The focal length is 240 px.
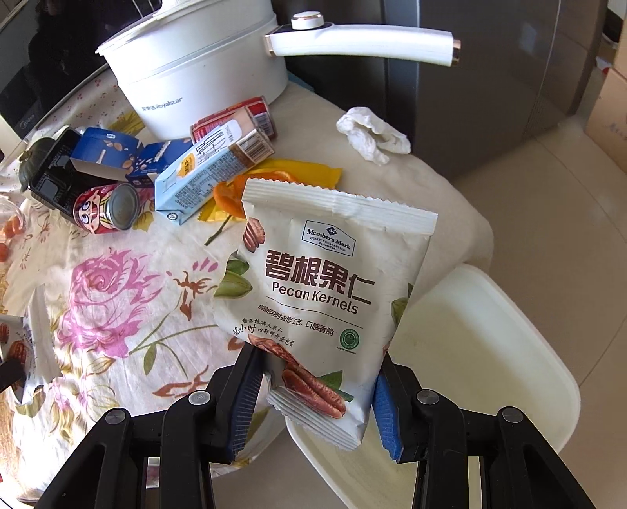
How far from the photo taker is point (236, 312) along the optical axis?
0.096 metres

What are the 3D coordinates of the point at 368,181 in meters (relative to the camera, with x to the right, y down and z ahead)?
(0.049, -0.073, 0.239)

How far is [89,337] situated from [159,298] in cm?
10.4

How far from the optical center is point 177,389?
178mm

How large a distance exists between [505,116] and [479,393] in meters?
0.558

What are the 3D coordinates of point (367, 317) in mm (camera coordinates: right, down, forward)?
(18, 17, 89)

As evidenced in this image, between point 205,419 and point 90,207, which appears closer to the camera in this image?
point 205,419

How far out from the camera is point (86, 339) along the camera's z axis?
213 mm

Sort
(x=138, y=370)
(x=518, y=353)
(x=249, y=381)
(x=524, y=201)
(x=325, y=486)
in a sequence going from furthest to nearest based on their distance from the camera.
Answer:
1. (x=524, y=201)
2. (x=325, y=486)
3. (x=518, y=353)
4. (x=138, y=370)
5. (x=249, y=381)

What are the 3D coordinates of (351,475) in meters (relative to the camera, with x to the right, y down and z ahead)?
(0.037, 0.202, 0.211)

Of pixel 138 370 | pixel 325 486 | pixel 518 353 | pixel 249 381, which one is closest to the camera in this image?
pixel 249 381

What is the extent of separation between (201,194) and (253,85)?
0.155 metres

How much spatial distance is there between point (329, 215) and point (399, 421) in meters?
0.071

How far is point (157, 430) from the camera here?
0.062 meters

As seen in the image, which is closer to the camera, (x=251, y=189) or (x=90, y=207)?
(x=251, y=189)

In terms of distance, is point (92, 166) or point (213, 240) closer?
point (213, 240)

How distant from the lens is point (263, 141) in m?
0.220

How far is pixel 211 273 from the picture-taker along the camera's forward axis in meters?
0.222

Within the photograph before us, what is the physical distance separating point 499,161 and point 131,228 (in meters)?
0.789

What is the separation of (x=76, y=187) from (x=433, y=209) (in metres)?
0.409

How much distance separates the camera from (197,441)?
57 millimetres

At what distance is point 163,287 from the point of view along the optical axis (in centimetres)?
22.4

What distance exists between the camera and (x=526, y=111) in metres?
0.471
